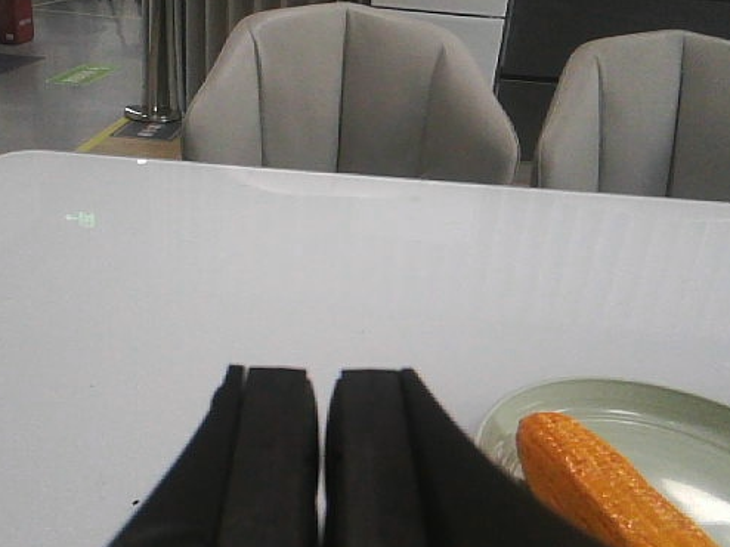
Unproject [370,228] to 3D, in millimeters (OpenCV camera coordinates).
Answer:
(5, -46, 731)

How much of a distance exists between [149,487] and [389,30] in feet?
2.93

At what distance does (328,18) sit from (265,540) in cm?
112.3

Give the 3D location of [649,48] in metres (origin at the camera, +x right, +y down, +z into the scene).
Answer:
(0.443, -0.353, 1.152)

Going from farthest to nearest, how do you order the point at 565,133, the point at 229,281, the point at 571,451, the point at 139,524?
the point at 565,133 > the point at 229,281 > the point at 571,451 > the point at 139,524

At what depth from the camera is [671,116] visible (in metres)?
1.16

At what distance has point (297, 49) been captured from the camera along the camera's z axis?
3.561 feet

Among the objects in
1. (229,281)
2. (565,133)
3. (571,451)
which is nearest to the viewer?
(571,451)

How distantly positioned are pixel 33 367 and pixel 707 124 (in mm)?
1055

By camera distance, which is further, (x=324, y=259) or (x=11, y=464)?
(x=324, y=259)

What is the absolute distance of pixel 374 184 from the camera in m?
0.87

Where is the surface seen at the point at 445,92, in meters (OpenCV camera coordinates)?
(0.120, -0.270, 1.081)

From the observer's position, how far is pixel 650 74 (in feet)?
3.76

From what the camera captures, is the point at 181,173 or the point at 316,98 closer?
the point at 181,173

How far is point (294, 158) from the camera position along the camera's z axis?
3.637 feet

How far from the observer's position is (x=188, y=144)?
1.00 m

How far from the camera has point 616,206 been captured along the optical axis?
2.804ft

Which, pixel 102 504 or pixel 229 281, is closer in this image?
pixel 102 504

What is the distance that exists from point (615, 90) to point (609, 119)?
0.04 meters

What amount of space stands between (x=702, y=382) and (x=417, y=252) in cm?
26.6

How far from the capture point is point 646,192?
3.871 feet

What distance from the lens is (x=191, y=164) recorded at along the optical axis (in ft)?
2.88

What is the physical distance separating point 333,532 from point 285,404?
2.2 cm
